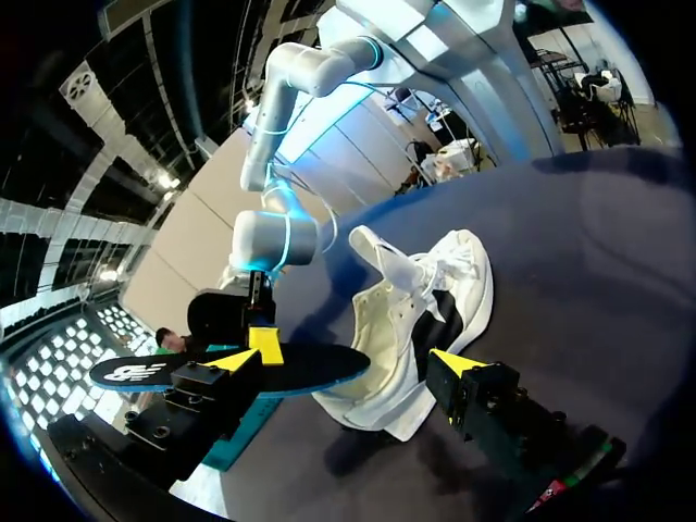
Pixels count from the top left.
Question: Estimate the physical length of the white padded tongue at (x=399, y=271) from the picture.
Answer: Around 0.084 m.

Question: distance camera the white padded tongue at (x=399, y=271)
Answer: Around 0.196 m.

